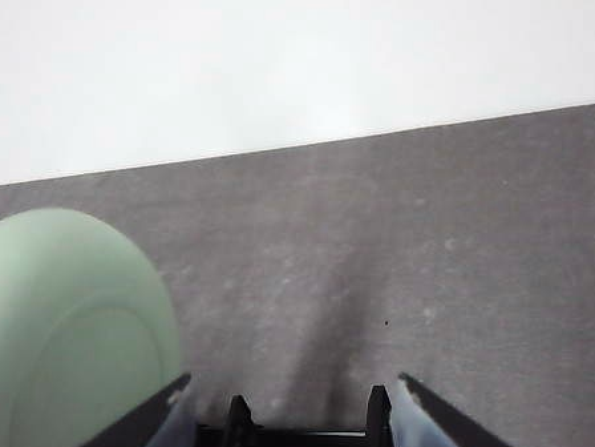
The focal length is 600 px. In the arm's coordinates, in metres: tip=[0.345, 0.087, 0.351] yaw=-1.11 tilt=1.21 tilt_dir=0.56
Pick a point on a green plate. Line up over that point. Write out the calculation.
Green plate: at (21, 357)
Going straight down, the gripper lands: below the image
Offset right in the image ≈ -0.146 m
Offset up in the image ≈ 0.102 m
Image right, in the arm's axes = (cos(yaw), sin(yaw)) = (cos(-1.11), sin(-1.11)) = (0.445, -0.896)
Image up, in the arm's axes = (-sin(yaw), cos(yaw)) = (0.896, 0.445)
Move = offset right * image right + offset up * image up = -0.146 * (0.445, -0.896) + 0.102 * (0.896, 0.445) = (0.026, 0.176) m
Target = tip + move = (0.345, 0.087) + (0.026, 0.176) = (0.371, 0.263) m
Distance to move = sqrt(0.026^2 + 0.176^2) = 0.178 m
Lined up to begin with (within 0.02 m)? 0.178 >= 0.02, so no
